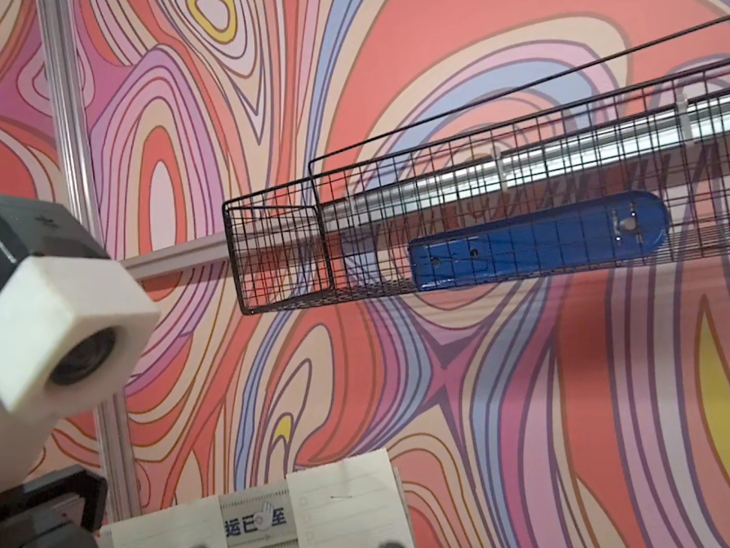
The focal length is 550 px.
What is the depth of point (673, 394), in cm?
45.0
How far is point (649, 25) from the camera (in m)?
0.45
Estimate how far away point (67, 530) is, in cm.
16.0
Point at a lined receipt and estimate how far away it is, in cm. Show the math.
Location: (347, 499)
Edge pixels: (296, 526), (404, 503)
Size in the image = sqrt((404 - 296)^2 + (526 - 503)^2) = 110 px
Physical size ≈ 7.2 cm
Distance = focal length * physical size / size in the image = 550 * 7.2 / 110 = 36.0 cm
